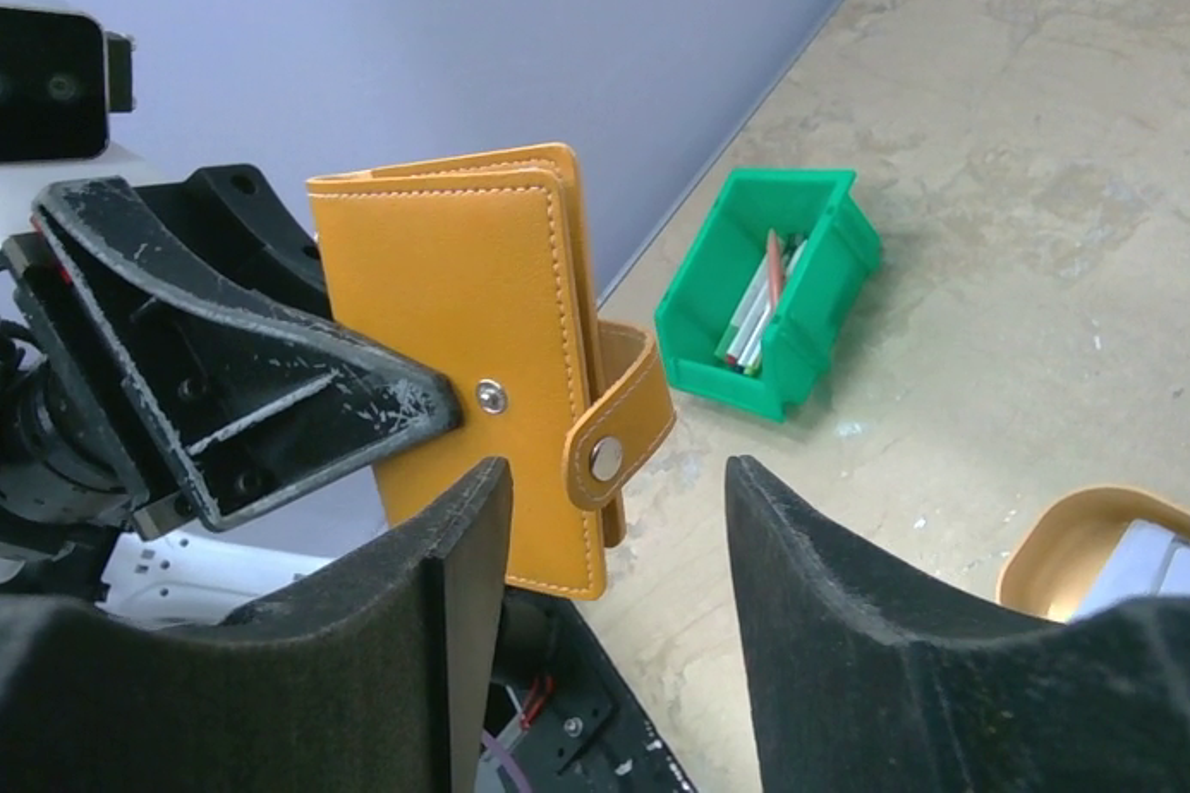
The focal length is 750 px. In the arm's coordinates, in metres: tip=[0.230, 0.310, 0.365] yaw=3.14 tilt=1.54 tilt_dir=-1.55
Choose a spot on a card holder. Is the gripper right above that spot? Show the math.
Card holder: pixel (452, 236)
Where the gripper would land: (1057, 748)
Gap right in the image: about -0.017 m
Gap up in the image: about 0.049 m
Image right, in the arm's axes = (cos(yaw), sin(yaw)) = (cos(3.14), sin(3.14)) = (-1.000, 0.002)
Image up, in the arm's axes = (-sin(yaw), cos(yaw)) = (-0.002, -1.000)
Move = gap right * image right + gap up * image up = -0.017 * (-1.000, 0.002) + 0.049 * (-0.002, -1.000) = (0.017, -0.049) m
New position = tip + move = (0.230, 0.310) + (0.017, -0.049) = (0.247, 0.261) m
Length of the move = sqrt(0.017^2 + (-0.049)^2) = 0.052 m
Lined up (within 0.02 m)? 0.052 >= 0.02, so no
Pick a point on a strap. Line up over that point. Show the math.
Strap: pixel (619, 433)
Where the gripper would land: (1057, 748)
Gap right in the image: about -0.009 m
Gap up in the image: about 0.018 m
Image right, in the arm's axes = (cos(yaw), sin(yaw)) = (cos(3.14), sin(3.14)) = (-1.000, 0.002)
Image up, in the arm's axes = (-sin(yaw), cos(yaw)) = (-0.002, -1.000)
Move = gap right * image right + gap up * image up = -0.009 * (-1.000, 0.002) + 0.018 * (-0.002, -1.000) = (0.009, -0.018) m
New position = tip + move = (0.230, 0.310) + (0.009, -0.018) = (0.239, 0.292) m
Length of the move = sqrt(0.009^2 + (-0.018)^2) = 0.02012 m
Already lined up (within 0.02 m)? 0.02012 >= 0.02, so no
